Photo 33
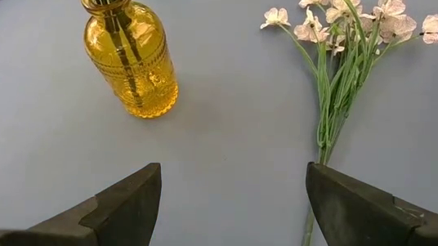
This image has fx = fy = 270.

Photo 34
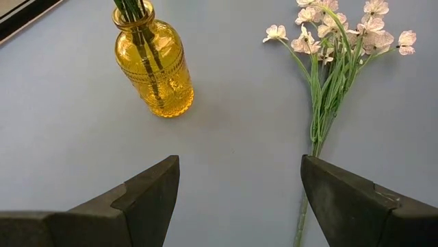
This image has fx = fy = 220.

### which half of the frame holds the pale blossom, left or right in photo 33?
right

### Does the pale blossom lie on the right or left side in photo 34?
right

